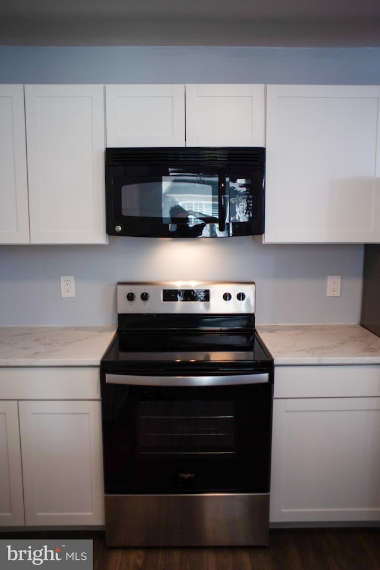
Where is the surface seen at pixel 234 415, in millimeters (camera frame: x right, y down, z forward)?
(196, 579, 1793)

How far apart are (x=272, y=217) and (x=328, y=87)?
0.66m

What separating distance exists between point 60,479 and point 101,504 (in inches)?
8.7

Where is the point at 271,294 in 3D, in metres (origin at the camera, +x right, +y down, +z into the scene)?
(0.46, 0.06, 2.31)

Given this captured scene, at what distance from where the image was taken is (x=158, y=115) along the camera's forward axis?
1.90m

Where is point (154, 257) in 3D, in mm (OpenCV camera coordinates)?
(-201, -151, 2268)

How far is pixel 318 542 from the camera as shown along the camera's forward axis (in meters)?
1.89

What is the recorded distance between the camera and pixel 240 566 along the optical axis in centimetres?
175

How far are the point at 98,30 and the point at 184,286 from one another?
1.34 meters

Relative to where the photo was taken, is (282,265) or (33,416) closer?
(33,416)

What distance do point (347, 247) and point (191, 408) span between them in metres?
1.26

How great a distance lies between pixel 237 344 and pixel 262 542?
899 millimetres

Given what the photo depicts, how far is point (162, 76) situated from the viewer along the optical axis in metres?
2.17

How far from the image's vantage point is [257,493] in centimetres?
181

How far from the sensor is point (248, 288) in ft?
7.25

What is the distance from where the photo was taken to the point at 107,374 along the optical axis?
69.2 inches

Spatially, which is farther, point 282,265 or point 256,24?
point 282,265

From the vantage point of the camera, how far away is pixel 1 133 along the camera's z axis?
1931 mm

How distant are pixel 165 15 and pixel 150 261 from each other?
118 centimetres

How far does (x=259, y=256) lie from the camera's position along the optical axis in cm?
228
